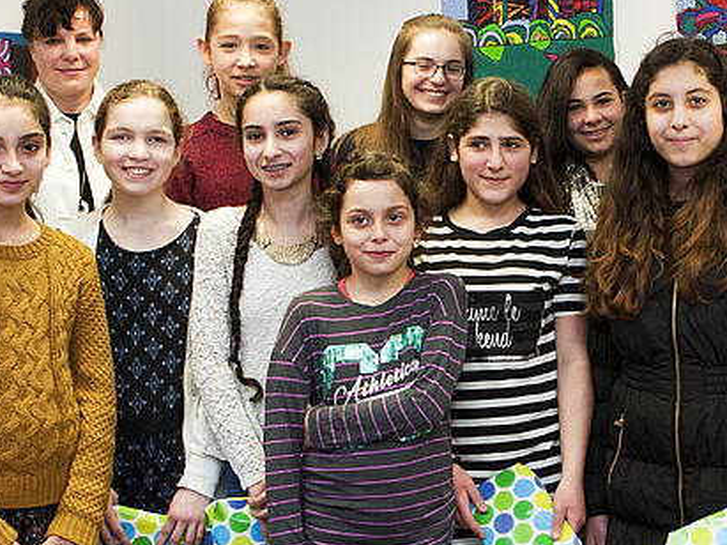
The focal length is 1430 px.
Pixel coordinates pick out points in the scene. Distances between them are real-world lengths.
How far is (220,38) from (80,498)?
4.00 ft

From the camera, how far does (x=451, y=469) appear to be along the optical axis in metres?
2.68

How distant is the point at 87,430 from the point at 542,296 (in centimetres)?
89

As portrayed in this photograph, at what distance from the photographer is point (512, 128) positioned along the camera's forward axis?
2.72 meters

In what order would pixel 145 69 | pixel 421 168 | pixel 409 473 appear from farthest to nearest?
1. pixel 145 69
2. pixel 421 168
3. pixel 409 473

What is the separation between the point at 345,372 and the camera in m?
2.63

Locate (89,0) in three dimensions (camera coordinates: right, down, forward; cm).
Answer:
(-64, -64, 353)

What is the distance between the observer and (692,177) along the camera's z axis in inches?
105

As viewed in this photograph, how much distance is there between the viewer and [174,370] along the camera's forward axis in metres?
2.93

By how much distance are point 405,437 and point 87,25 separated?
1455mm

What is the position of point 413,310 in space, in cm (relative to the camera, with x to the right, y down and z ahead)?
(9, 7, 264)

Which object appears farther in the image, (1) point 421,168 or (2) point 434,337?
(1) point 421,168

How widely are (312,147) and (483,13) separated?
1.58 meters

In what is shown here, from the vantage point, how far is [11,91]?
108 inches

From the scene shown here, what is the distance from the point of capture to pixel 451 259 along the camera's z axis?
9.10ft

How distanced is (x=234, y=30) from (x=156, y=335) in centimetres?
86

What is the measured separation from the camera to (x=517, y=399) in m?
2.72

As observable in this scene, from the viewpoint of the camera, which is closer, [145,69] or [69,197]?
[69,197]

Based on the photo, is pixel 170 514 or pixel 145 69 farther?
pixel 145 69

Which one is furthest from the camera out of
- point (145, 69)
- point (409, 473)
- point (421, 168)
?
point (145, 69)

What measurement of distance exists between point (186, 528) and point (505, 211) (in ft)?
2.85

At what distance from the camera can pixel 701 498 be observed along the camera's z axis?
253 centimetres

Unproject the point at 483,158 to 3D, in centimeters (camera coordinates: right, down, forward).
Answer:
(23, -22, 272)
